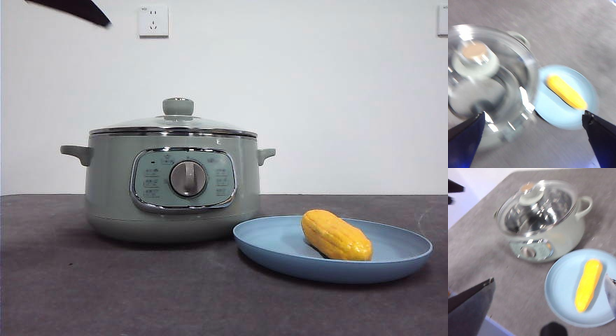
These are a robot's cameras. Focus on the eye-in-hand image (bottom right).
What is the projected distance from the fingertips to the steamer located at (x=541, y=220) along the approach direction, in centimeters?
43 centimeters

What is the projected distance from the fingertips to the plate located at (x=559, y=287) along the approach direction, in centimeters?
23 centimeters

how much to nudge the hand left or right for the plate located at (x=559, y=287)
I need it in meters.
0.02 meters to the right

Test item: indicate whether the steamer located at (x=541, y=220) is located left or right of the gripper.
left

